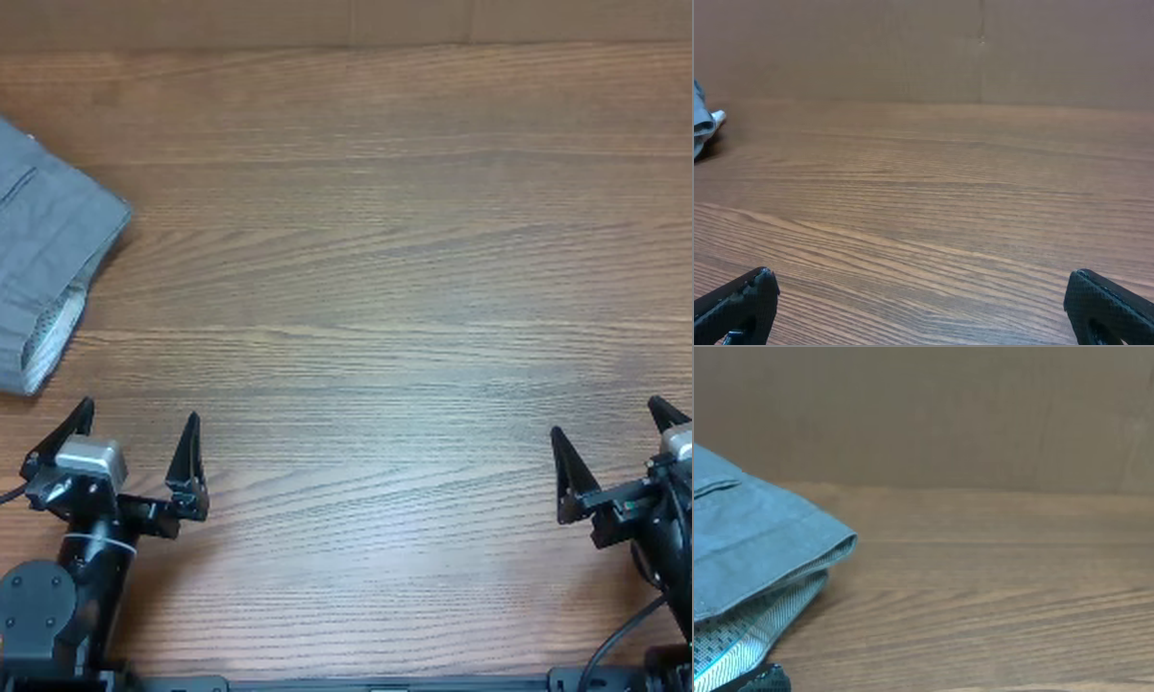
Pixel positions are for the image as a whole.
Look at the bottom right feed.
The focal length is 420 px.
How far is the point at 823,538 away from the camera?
1.120 ft

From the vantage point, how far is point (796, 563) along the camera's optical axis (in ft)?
1.022

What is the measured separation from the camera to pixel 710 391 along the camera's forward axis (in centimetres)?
55.6

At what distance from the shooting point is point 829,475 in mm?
611

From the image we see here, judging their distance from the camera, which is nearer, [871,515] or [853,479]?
[871,515]

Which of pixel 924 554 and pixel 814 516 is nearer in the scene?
pixel 814 516

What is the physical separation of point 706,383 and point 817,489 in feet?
0.567

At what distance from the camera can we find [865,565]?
439 mm

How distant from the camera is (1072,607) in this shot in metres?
0.387

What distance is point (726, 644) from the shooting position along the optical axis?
10.85 inches

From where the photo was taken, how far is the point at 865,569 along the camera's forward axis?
432 mm

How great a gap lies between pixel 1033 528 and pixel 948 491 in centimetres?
14.6

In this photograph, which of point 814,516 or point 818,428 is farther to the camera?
point 818,428

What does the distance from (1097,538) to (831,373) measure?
1.285ft

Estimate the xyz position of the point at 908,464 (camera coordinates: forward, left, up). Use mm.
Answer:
(608, 18, 76)

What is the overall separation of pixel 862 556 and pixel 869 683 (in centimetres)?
16.9

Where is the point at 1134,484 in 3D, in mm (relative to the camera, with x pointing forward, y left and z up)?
(638, -338, 57)
